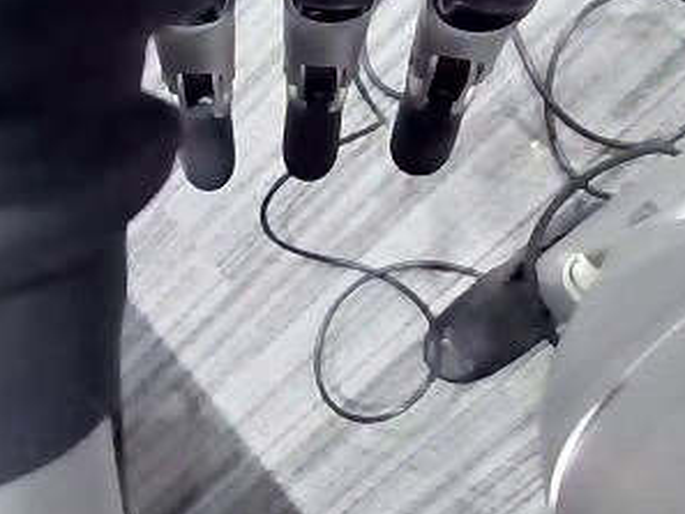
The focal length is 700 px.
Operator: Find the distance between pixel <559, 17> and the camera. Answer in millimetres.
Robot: around 559 mm
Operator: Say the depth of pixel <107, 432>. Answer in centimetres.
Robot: around 6.6 cm
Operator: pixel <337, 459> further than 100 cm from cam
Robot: no
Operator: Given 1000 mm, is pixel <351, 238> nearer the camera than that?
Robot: yes
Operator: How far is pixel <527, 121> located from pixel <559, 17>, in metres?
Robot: around 0.081 m
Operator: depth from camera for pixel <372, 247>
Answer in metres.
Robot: around 0.588 m
